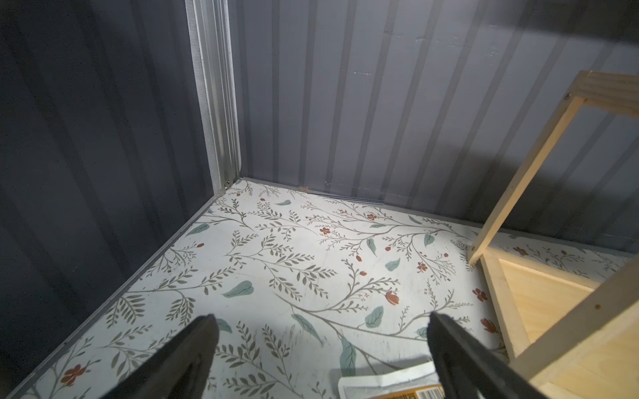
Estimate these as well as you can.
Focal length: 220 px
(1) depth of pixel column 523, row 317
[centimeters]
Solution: roughly 24.0 centimeters
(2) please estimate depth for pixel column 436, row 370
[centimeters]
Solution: roughly 8.9 centimeters
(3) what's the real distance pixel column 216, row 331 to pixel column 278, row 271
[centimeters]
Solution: roughly 17.3 centimeters
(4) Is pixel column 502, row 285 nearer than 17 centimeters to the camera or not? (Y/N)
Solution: N
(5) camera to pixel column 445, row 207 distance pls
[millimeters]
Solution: roughly 444 millimeters
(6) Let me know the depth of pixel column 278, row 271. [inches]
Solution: roughly 10.7 inches
